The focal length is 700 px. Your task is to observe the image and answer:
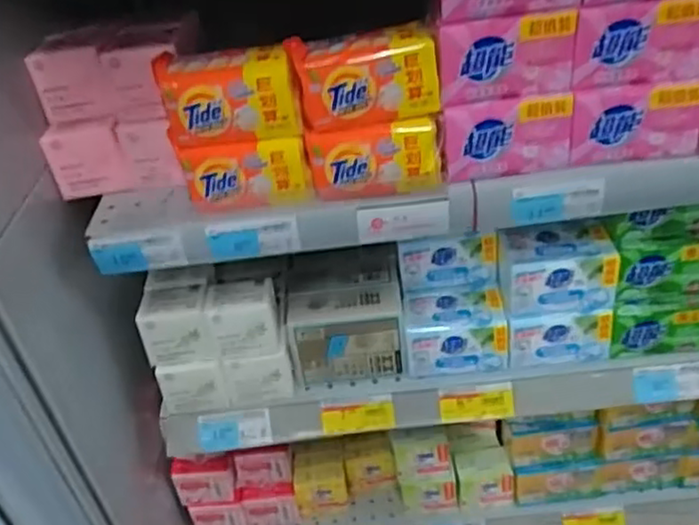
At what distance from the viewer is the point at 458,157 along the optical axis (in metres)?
0.59

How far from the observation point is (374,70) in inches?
21.63

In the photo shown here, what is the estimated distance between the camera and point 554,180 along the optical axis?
604mm

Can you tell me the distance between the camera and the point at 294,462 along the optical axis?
2.992 feet

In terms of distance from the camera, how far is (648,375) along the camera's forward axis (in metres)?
0.76

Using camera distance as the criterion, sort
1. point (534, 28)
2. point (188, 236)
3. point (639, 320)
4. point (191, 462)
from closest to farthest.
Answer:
point (534, 28), point (188, 236), point (639, 320), point (191, 462)

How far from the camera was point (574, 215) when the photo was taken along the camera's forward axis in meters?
0.62

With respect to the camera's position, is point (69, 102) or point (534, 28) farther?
point (69, 102)

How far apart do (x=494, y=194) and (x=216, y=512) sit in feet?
1.83

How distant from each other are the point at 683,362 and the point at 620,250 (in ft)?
0.53

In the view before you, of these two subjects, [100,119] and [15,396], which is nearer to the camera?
[15,396]

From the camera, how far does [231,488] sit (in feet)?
2.89

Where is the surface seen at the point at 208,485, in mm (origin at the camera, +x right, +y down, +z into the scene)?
(-177, 279, 871)

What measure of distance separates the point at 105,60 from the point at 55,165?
0.357 ft

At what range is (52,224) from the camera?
0.64 metres

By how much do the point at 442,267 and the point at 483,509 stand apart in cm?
34.3

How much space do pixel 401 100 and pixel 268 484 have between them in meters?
0.55

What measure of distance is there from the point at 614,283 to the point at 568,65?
0.797 ft

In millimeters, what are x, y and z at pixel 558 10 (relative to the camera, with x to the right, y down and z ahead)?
(165, -199, 548)

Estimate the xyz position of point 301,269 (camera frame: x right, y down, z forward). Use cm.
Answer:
(-5.8, 0.8, 83.1)

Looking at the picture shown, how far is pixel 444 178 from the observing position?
598mm

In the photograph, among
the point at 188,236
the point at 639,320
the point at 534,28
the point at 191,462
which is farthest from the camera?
the point at 191,462

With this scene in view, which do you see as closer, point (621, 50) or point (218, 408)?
point (621, 50)
